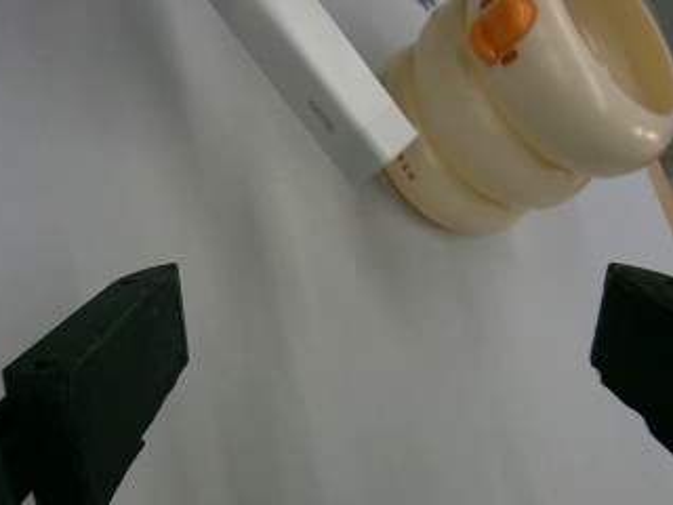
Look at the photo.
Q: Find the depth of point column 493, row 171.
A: Looks like 0.177 meters.
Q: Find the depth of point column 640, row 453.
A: Looks like 0.256 meters.
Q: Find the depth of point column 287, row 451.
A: Looks like 0.156 meters.
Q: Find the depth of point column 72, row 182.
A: Looks like 0.148 meters.
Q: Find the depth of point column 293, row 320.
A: Looks like 0.173 meters.
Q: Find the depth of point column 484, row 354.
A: Looks like 0.217 meters.
